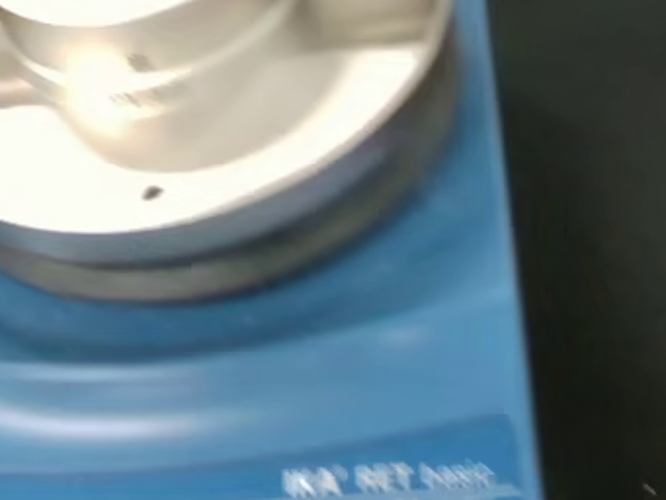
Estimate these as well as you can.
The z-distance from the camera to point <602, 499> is 29.4 centimetres.
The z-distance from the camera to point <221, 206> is 25.1 centimetres.
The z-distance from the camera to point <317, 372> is 25.7 centimetres.
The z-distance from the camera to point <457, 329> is 25.7 centimetres.
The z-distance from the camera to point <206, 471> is 25.4 centimetres.
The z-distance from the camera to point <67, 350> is 27.3 centimetres.
